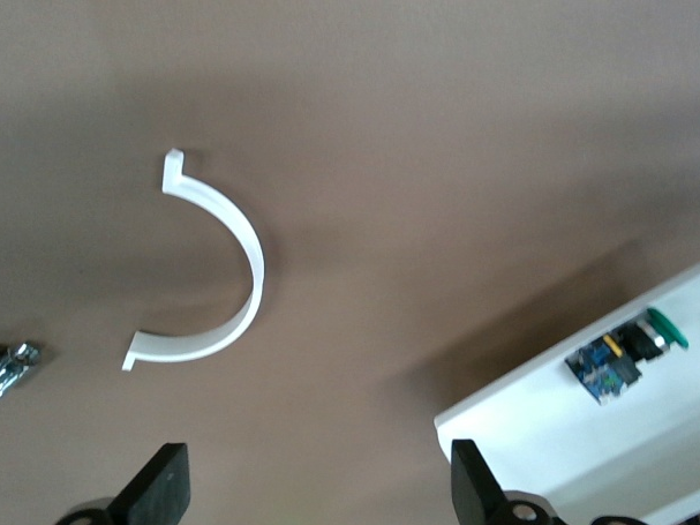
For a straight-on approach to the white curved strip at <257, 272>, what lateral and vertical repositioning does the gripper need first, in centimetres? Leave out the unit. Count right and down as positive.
-6.4, -5.2
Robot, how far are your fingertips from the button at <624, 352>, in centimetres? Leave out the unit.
26.7
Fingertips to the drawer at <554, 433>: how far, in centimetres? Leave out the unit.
34.0
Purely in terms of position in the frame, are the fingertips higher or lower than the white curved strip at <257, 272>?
lower
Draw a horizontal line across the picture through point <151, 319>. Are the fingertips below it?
yes
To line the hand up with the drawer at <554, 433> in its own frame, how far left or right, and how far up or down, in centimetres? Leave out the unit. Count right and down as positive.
20.4, 10.4
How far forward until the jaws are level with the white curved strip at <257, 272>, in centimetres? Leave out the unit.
19.9
